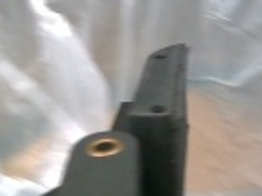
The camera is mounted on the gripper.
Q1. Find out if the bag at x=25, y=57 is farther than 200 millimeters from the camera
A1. Yes

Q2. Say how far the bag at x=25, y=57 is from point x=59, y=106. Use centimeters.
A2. 3.7 centimeters

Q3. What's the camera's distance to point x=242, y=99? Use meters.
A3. 0.302 meters

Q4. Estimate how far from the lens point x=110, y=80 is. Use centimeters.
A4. 31.2 centimeters

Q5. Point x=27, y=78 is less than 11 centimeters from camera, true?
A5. No

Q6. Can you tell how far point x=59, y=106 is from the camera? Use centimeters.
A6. 27.6 centimeters

